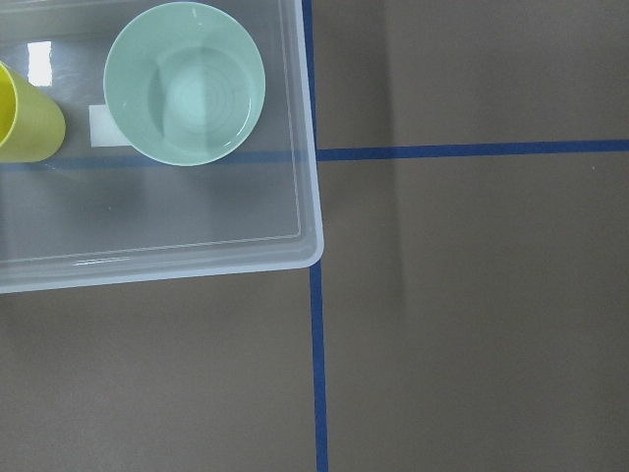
(1) Could you estimate how far the yellow cup at x=24, y=118 is from the camera?
Solution: About 31.4 centimetres
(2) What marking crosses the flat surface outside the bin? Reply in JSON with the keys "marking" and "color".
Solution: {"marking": "straight lines", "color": "blue"}
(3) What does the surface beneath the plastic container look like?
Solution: It is a plain, flat grey-brown surface with blue lines across it.
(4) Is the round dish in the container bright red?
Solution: No, it's pale green.
